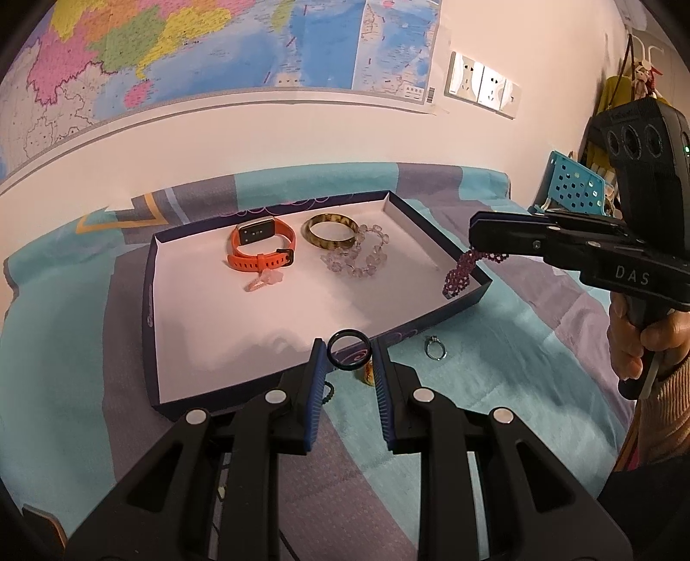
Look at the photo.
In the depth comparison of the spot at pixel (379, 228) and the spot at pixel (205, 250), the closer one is the spot at pixel (205, 250).
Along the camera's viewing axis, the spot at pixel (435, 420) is 6.6 cm out.
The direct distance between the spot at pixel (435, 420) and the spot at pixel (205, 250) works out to 26.5 cm.
